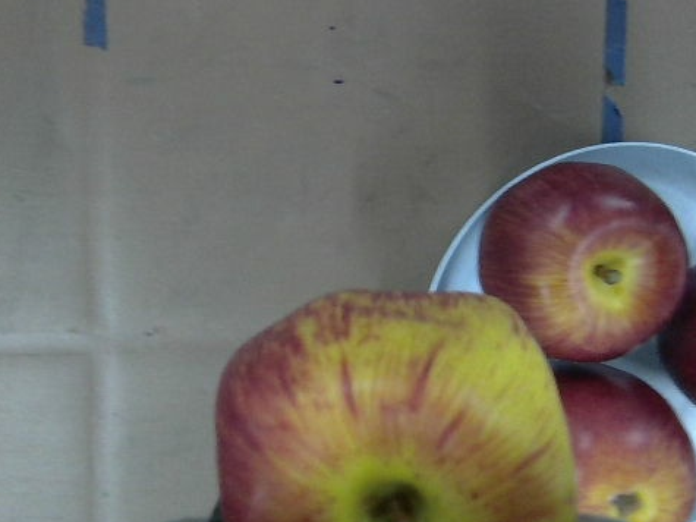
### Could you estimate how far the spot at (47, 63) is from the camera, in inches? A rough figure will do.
around 12 inches

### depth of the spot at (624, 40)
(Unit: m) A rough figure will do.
around 0.31 metres

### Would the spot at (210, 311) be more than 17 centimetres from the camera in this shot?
yes

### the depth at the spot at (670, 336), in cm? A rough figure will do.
around 29 centimetres

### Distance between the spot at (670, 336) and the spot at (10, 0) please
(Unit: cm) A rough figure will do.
around 32 centimetres

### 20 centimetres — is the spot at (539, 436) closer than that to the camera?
yes

